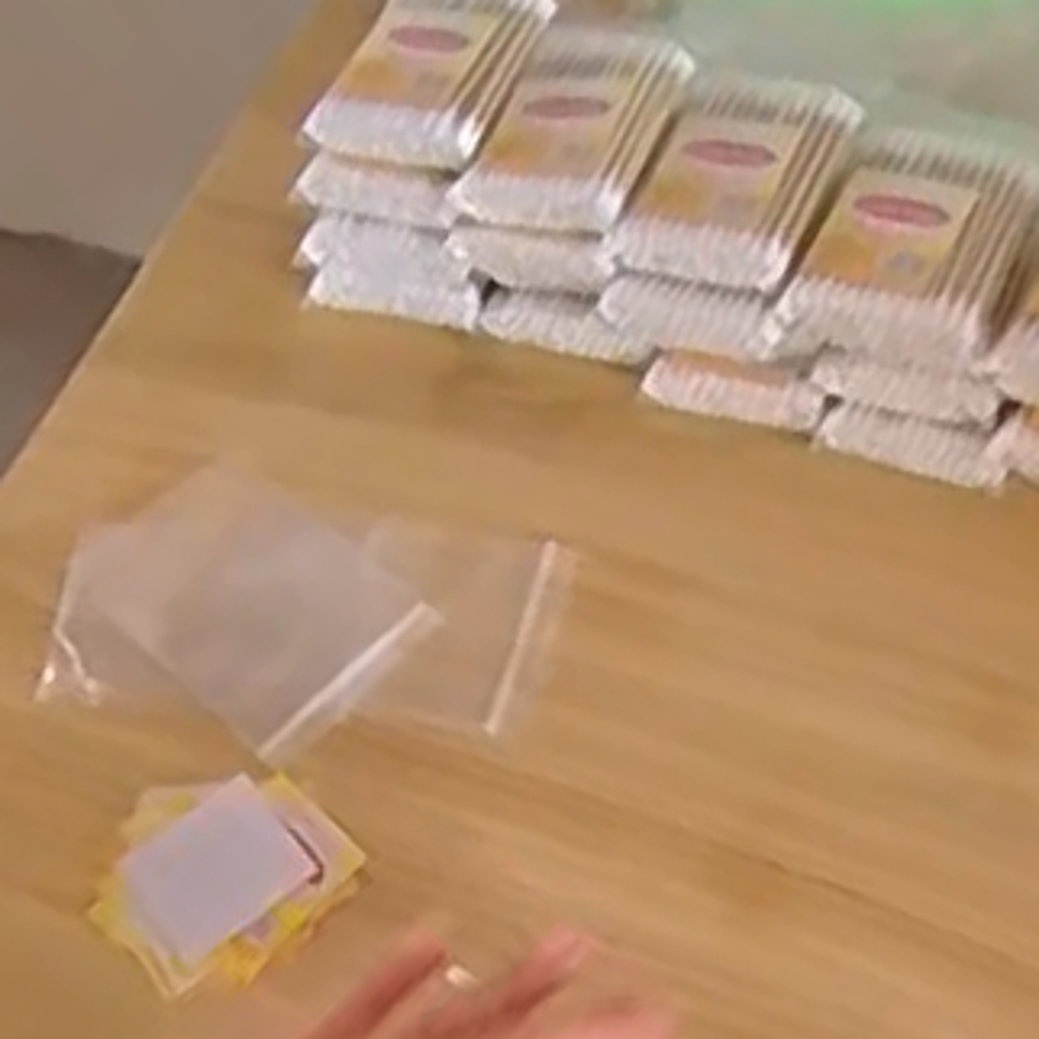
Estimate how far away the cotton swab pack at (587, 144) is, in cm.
55.6
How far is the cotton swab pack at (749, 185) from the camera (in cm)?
53.9
